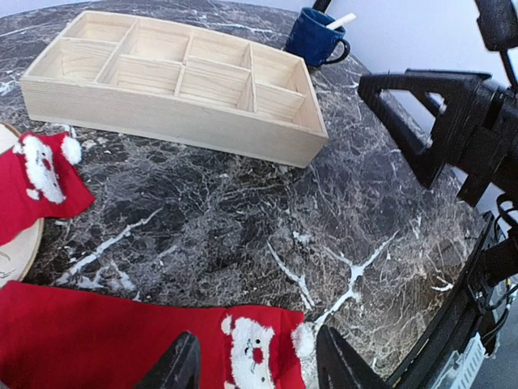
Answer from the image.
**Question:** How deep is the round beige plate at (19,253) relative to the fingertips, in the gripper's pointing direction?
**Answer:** 56 millimeters.

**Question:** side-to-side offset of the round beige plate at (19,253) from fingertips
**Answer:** Left: 168 millimeters.

